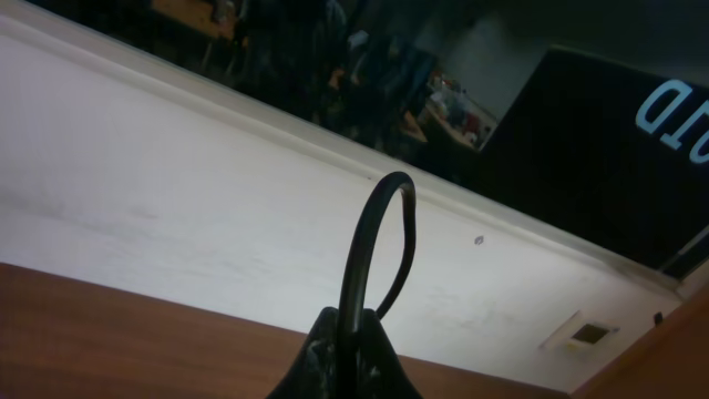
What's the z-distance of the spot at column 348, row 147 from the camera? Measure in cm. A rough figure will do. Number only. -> 56
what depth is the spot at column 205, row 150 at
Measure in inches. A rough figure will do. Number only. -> 20
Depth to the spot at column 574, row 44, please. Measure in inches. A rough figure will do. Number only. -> 22
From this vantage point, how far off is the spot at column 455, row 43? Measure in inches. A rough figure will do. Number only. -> 21
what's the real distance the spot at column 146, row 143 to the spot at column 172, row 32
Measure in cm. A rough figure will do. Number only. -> 16
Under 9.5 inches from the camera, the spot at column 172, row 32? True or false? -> False
